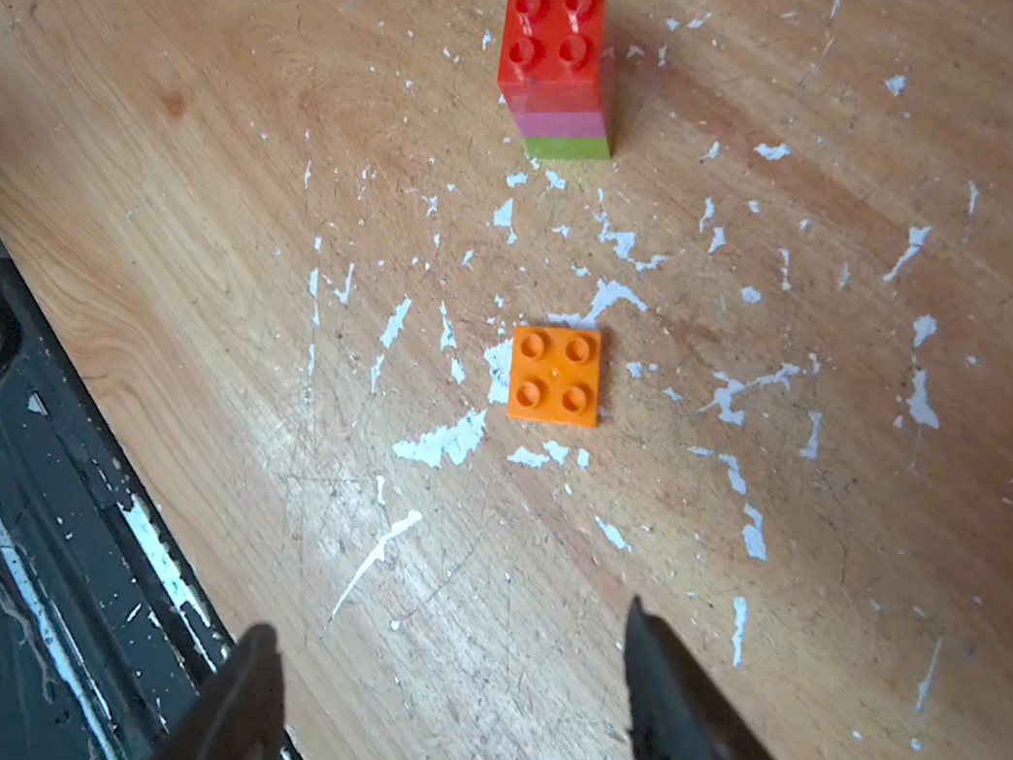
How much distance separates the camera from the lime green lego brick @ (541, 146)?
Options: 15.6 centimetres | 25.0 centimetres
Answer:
25.0 centimetres
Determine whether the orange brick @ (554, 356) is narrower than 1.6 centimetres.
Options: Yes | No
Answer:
No
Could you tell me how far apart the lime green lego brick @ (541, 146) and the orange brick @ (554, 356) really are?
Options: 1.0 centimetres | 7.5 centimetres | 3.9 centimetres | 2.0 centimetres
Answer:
7.5 centimetres
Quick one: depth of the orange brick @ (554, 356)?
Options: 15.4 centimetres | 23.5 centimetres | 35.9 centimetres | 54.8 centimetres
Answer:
23.5 centimetres
